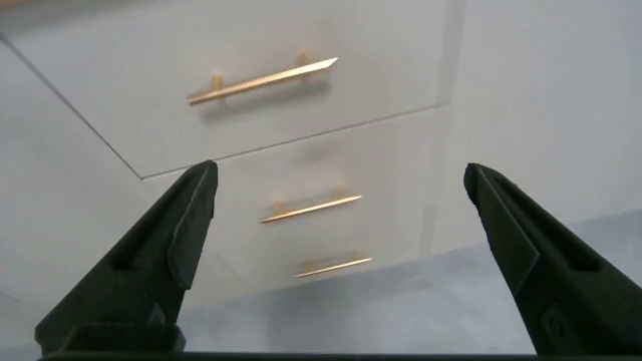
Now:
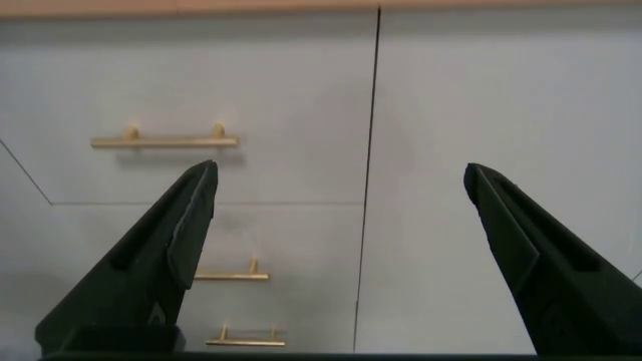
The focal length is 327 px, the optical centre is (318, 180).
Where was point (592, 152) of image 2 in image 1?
[624, 15]
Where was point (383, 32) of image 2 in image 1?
out of view
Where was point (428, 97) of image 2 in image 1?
out of view
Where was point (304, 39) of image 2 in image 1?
out of view
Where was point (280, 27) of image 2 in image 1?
out of view
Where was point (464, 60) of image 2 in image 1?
out of view
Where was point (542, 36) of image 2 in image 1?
out of view
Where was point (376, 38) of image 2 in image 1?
out of view
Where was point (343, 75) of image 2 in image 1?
out of view
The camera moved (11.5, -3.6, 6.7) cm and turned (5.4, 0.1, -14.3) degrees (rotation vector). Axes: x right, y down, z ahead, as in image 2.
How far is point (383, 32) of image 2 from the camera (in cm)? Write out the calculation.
In image 1: out of view, so can't triangulate
Estimated depth ≈ 24.2 cm
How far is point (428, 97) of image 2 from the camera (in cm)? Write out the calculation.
In image 1: out of view, so can't triangulate
Estimated depth ≈ 28.2 cm
